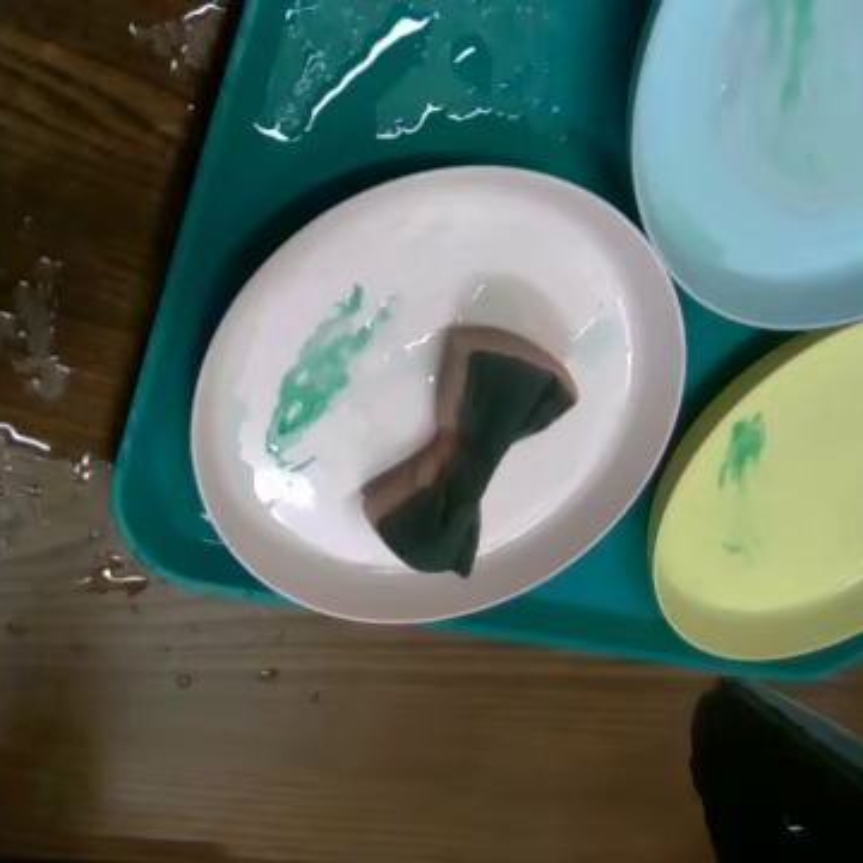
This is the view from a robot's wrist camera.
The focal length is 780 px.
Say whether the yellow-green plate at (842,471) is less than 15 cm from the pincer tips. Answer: no
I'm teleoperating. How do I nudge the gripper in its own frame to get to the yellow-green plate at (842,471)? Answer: right: 24.5 cm / down: 10.4 cm / forward: 24.9 cm
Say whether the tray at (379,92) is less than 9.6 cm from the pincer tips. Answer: no
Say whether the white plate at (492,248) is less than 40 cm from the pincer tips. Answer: yes
